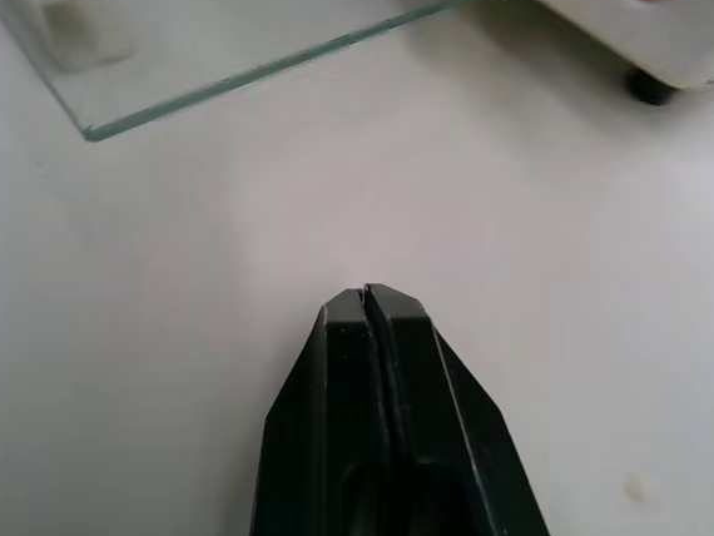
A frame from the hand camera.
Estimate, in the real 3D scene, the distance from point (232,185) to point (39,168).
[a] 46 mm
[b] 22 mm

a

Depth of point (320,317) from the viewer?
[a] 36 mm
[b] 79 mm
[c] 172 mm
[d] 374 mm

b

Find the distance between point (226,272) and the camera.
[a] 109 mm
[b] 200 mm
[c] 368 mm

a

